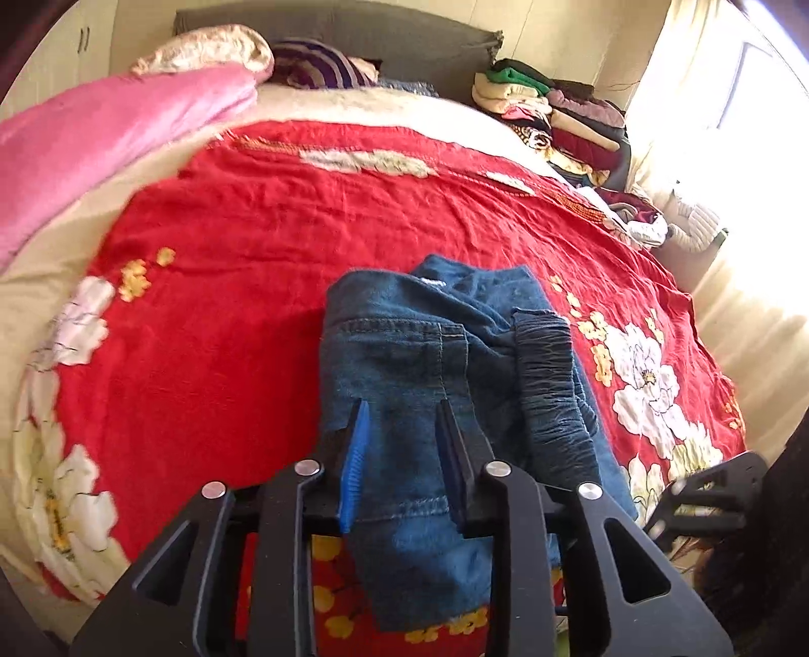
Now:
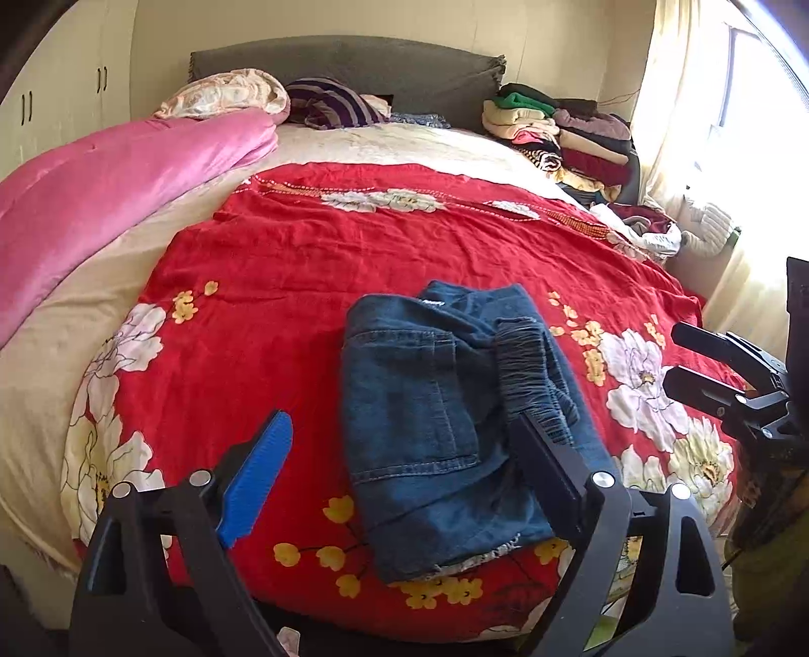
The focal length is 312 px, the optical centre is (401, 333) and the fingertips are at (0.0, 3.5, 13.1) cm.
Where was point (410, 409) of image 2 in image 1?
[412, 427]
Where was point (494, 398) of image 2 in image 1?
[514, 412]
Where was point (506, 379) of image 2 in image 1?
[530, 388]
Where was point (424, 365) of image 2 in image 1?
[428, 367]
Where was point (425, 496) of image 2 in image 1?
[436, 542]
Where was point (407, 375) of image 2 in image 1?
[407, 381]
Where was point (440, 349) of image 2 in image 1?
[449, 347]
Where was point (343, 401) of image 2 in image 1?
[321, 413]
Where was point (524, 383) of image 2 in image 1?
[550, 394]
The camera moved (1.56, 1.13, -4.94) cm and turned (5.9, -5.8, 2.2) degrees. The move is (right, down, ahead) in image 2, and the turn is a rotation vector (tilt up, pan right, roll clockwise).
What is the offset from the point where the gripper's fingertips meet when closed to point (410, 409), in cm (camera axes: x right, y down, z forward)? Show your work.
Match in image 1: (412, 427)
Lens distortion: small
Without the rotation = (412, 427) rotated by (-5.9, 5.8, -2.2) degrees = (449, 463)
Disparity in y = 463 - 409 = 54 px
Pixels from centre = 463 - 333 = 130 px
Depth = (focal length × move down - pixels from centre × move ahead) / disparity = (312 × 1.13 - 130 × (-4.94)) / 54 = (352.56 - (-642.2)) / 54 = 994.76 / 54 = 18.4 cm
Right of the camera = (x - centre x) × depth / focal length = (410 - 401) × 18.4 / 312 = 0.5 cm
Down from the camera = (y - centre y) × depth / focal length = (409 - 333) × 18.4 / 312 = 4.5 cm
From the fingertips = (right, down, depth) - fingertips = (0.5, 4.5, 18.4) - (0.0, 3.5, 13.1) = (0.5, 1.0, 5.3) cm
Would closing now pinch that exact spot? no
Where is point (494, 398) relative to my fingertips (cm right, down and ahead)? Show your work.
Match in image 1: (514, 412)
Lens distortion: small
Without the rotation = (514, 412) rotated by (-5.9, 5.8, -2.2) degrees = (560, 446)
Disparity in x = 560 - 494 = 66 px
Pixels from centre = 560 - 401 = 159 px
Depth = (focal length × move right - pixels from centre × move ahead) / disparity = (312 × 1.56 - 159 × (-4.94)) / 66 = (486.72 - (-785.46)) / 66 = 1272.18 / 66 = 19.3 cm
Right of the camera ≈ 6.1 cm
Down from the camera ≈ 4.2 cm
From the fingertips = (right, down, depth) - fingertips = (6.1, 4.2, 19.3) - (0.0, 3.5, 13.1) = (6.1, 0.7, 6.2) cm
Would closing now pinch that exact spot? no
